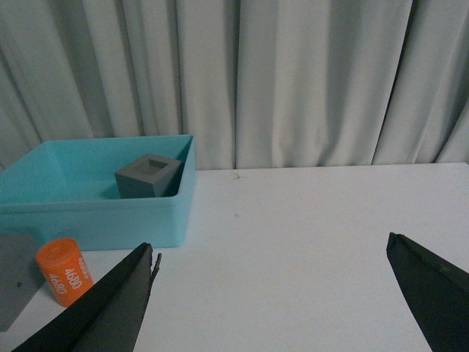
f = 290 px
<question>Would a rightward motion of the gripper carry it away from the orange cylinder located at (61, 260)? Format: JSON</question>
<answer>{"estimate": true}</answer>
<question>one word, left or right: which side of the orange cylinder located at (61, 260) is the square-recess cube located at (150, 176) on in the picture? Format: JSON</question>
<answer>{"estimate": "right"}</answer>
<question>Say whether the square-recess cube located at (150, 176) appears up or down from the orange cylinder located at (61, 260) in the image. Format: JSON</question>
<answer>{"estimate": "up"}</answer>
